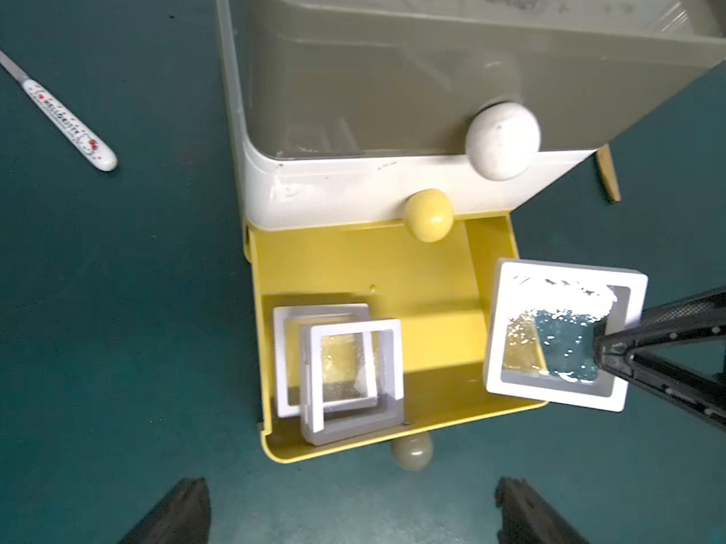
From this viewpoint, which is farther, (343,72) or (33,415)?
(33,415)

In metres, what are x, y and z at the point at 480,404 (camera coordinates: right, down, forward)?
(0.086, 0.091, 0.285)

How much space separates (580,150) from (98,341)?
1.016 feet

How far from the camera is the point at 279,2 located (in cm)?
10.4

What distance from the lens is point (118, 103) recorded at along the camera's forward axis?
30.1cm

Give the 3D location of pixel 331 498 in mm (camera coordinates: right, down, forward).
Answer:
(-22, 145, 261)

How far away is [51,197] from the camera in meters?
0.267

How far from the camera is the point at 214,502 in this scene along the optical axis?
0.241 metres

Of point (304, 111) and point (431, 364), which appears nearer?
point (304, 111)

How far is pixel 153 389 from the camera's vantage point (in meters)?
0.250

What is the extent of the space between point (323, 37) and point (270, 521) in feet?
0.846

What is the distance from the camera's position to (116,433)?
23.7cm

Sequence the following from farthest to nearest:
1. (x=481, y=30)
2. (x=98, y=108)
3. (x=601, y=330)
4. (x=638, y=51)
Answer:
(x=98, y=108), (x=601, y=330), (x=638, y=51), (x=481, y=30)

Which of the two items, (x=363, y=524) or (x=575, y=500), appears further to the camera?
(x=575, y=500)

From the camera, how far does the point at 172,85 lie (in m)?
0.317

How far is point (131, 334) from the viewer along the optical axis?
255mm

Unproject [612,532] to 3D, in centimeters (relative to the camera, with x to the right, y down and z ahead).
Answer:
(20.0, 19.7, 31.0)

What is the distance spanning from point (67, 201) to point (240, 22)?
22.0 centimetres

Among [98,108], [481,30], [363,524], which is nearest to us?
[481,30]

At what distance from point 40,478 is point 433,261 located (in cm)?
29.9

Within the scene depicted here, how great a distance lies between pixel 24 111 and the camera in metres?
0.279

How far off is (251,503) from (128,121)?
0.276 meters

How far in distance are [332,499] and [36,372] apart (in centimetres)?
20.3
